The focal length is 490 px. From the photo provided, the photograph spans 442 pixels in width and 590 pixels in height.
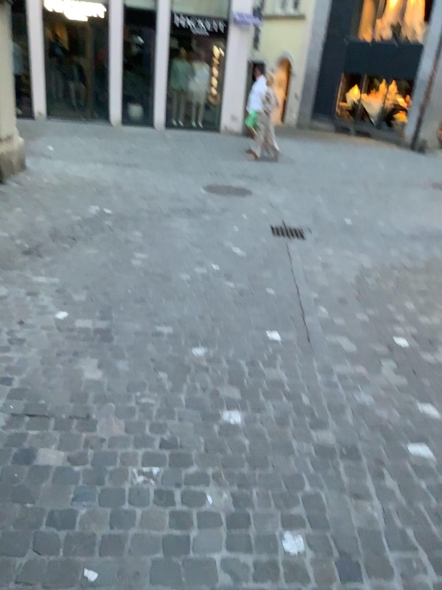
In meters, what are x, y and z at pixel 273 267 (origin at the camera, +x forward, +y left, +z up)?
(4.59, -0.51, 0.20)

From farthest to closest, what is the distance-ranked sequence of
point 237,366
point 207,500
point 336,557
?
1. point 237,366
2. point 207,500
3. point 336,557

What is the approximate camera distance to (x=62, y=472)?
72.6 inches

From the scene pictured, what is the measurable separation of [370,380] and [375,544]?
1186 mm

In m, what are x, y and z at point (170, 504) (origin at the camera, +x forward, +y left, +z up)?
(1.75, 0.18, -0.78)

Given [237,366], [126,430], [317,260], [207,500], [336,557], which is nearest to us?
[336,557]

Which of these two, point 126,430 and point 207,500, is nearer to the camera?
point 207,500

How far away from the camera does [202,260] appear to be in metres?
4.54

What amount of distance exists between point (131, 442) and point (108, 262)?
242cm

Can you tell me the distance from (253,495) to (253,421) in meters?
0.47

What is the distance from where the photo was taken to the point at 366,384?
8.92ft

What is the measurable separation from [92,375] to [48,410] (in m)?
0.34

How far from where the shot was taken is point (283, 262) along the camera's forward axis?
475 cm

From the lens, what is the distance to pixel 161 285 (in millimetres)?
3846

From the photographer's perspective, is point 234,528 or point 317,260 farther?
point 317,260

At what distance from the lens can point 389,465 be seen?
2.08 meters

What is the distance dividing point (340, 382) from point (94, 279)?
2090mm

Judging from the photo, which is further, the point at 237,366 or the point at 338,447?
the point at 237,366

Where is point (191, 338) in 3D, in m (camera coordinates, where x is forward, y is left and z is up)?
(3.03, 0.18, -0.31)

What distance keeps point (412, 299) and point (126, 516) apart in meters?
3.18

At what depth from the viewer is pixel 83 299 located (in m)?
3.42

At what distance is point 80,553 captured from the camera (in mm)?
1519

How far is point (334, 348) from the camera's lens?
313 centimetres
